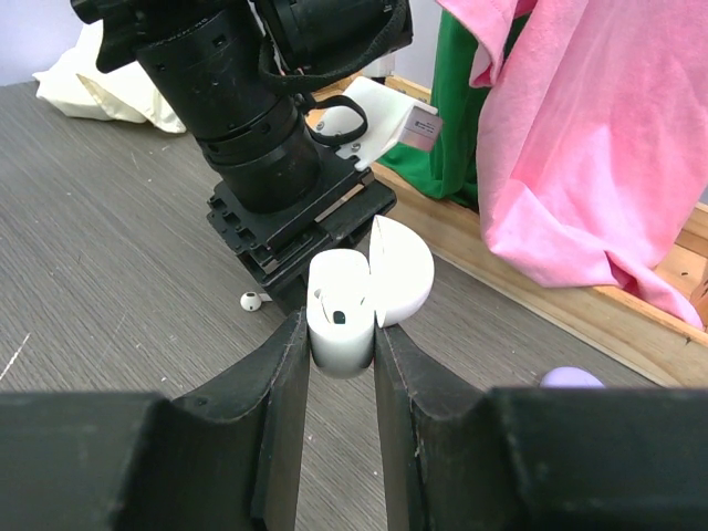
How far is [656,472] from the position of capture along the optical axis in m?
0.03

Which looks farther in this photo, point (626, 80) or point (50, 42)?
point (50, 42)

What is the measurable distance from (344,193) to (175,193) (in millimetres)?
248

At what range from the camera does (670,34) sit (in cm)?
31.1

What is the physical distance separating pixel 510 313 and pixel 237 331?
0.23 metres

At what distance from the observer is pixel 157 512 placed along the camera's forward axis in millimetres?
40

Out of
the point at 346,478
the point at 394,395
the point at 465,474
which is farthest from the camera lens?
the point at 346,478

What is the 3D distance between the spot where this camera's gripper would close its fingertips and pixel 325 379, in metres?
0.16

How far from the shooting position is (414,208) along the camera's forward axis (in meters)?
0.40

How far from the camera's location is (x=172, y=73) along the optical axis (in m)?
0.18

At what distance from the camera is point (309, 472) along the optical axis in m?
0.25

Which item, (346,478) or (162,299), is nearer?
(346,478)

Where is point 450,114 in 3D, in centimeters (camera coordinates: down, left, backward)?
(-11.7, -7.7, -32.5)

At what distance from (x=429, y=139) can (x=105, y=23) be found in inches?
7.41

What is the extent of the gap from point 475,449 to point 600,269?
1.109 ft

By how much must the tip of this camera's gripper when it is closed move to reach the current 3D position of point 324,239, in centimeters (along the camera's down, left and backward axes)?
(-3.6, 1.1, -10.4)

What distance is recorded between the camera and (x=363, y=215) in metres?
0.26

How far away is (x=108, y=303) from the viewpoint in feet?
1.06

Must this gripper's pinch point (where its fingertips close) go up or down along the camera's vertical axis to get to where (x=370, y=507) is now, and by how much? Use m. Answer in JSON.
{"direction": "down", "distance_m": 0.116}

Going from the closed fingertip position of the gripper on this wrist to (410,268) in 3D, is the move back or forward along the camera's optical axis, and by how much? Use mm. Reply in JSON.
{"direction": "back", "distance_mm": 18}

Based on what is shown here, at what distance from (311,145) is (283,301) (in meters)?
0.10

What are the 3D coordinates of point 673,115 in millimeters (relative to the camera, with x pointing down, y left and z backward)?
(-124, -259, -343)

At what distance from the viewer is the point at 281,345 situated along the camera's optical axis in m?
0.11

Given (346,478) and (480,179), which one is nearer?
(346,478)

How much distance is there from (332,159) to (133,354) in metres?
0.19

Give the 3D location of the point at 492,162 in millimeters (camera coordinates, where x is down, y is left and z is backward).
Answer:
(-70, -94, -282)

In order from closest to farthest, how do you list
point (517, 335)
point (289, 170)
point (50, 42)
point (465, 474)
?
1. point (465, 474)
2. point (289, 170)
3. point (517, 335)
4. point (50, 42)
